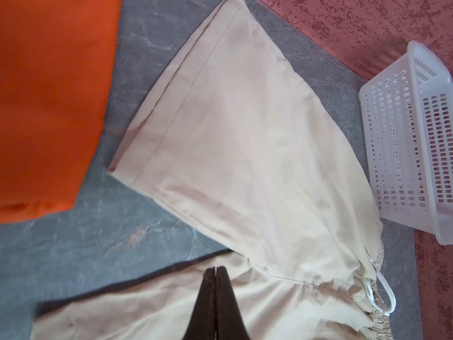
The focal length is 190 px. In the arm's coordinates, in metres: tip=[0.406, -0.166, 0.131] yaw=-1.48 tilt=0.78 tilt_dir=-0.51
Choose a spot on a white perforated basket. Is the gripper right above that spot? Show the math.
White perforated basket: pixel (418, 171)
Where the gripper would land: (156, 237)
Offset right in the image ≈ 0.427 m
Offset up in the image ≈ 0.080 m
Image right, in the arm's axes = (cos(yaw), sin(yaw)) = (cos(-1.48), sin(-1.48)) = (0.091, -0.996)
Image up, in the arm's axes = (-sin(yaw), cos(yaw)) = (0.996, 0.091)
Move = offset right × image right + offset up × image up = 0.427 × (0.091, -0.996) + 0.080 × (0.996, 0.091) = (0.119, -0.418) m
New position = tip + move = (0.406, -0.166) + (0.119, -0.418) = (0.525, -0.584) m
Length of the move = √(0.119² + (-0.418)²) = 0.435 m
Lined up (within 0.02 m)? 0.435 ≥ 0.02, so no
